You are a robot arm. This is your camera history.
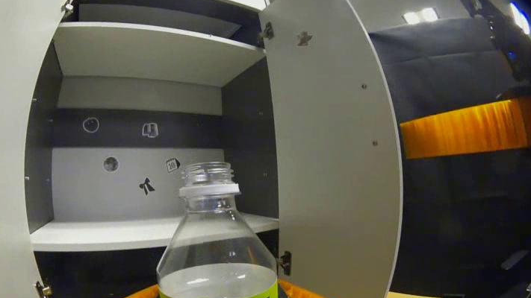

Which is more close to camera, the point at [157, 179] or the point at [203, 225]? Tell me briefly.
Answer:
The closer one is the point at [203, 225].
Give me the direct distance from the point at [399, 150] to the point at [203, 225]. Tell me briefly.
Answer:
My estimate is 28.9 centimeters.
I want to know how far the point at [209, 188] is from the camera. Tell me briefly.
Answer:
About 11.6 centimeters.
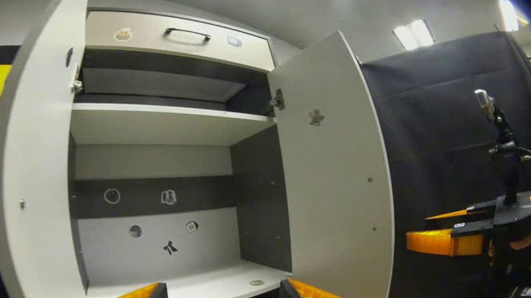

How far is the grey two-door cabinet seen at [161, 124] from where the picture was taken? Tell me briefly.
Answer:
Estimated at 50.4 centimeters.
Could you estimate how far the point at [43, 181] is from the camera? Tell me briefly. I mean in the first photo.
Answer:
Around 33.4 centimeters.
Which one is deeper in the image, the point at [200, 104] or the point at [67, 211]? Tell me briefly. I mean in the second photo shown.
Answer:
The point at [200, 104] lies farther out.
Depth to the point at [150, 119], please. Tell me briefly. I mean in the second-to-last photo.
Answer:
Depth: 59.7 centimeters.
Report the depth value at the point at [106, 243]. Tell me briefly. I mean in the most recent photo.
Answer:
Close to 48.3 centimeters.
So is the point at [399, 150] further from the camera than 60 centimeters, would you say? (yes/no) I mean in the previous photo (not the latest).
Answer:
no
